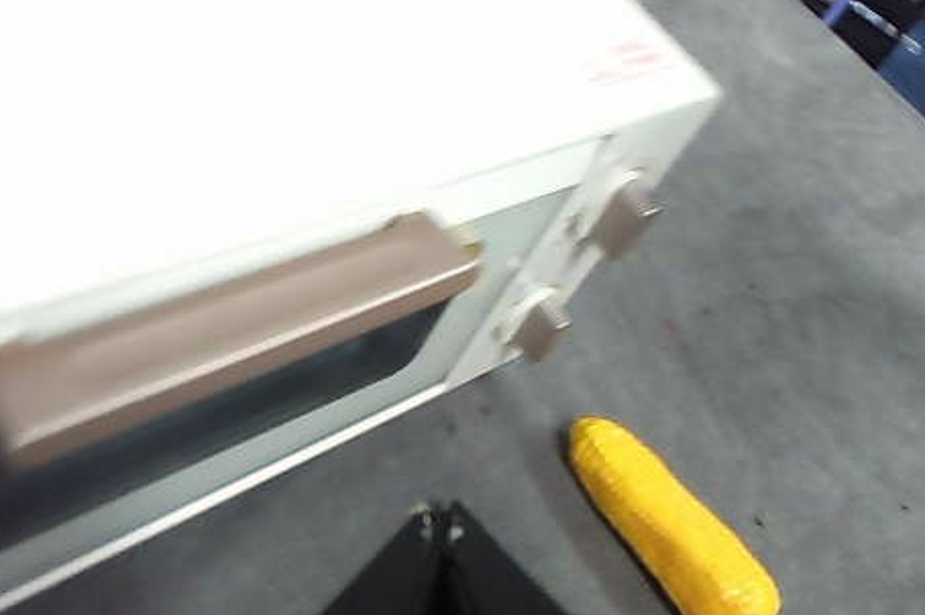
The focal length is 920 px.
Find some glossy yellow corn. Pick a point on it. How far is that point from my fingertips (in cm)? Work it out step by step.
Where the fingertips would meet: pixel (448, 569), depth ≈ 12.3 cm
Glossy yellow corn: pixel (714, 579), depth ≈ 43.4 cm
Ahead = object depth − fingertip depth = 43.4 − 12.3 = 31.1 cm
Right of the fingertips ≈ 12.7 cm
Down from the fingertips ≈ 7.9 cm
Straight-line distance = √(ahead² + right² + down²) = √(31.1² + 12.7² + 7.9²) = 34.5 cm
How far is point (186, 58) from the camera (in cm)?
25.9
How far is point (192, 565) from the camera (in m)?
0.390
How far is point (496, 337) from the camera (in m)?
0.429
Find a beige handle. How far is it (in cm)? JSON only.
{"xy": [66, 392], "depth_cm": 20.1}
